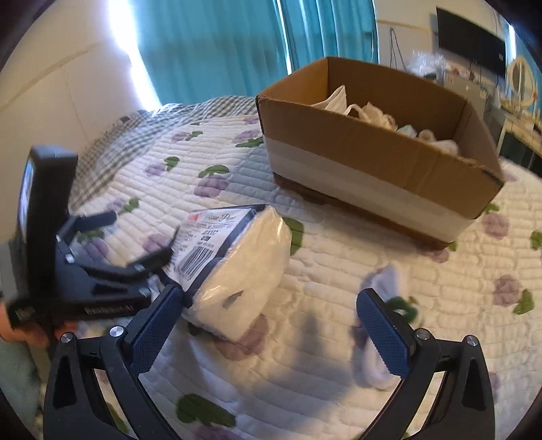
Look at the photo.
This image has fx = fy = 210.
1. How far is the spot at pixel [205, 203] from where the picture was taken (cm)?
24 cm
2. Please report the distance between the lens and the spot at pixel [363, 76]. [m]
0.21 m
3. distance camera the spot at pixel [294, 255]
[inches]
7 in
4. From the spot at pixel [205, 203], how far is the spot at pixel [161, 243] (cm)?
7 cm
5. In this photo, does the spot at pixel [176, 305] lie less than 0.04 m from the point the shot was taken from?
no
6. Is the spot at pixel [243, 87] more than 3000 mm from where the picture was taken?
no
